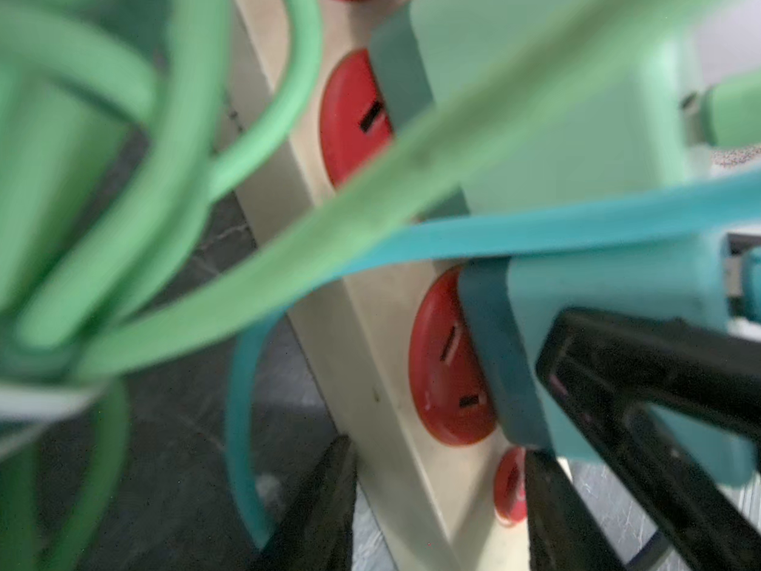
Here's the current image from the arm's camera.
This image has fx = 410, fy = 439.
distance, fingertips to the beige power strip (cm) = 1
